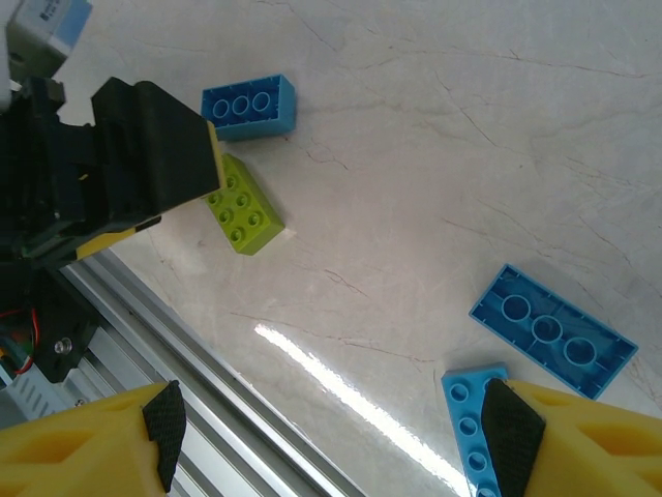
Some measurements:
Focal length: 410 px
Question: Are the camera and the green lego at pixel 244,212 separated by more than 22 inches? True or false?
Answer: False.

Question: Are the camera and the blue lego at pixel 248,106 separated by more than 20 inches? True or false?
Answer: False.

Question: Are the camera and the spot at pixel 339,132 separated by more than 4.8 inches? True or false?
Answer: True.

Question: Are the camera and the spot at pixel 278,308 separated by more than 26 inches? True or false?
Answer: False.

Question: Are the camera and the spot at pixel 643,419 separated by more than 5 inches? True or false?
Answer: False.

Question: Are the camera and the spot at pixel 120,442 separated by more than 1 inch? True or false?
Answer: True.

